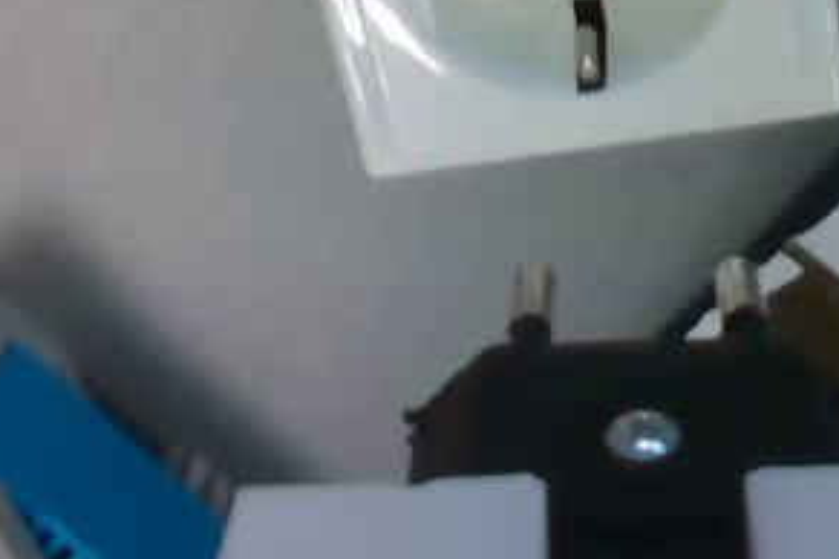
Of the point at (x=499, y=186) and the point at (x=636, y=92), the point at (x=499, y=186) is lower.
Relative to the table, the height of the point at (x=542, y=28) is 3.9 cm.
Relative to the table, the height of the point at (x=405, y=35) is 5.1 cm.
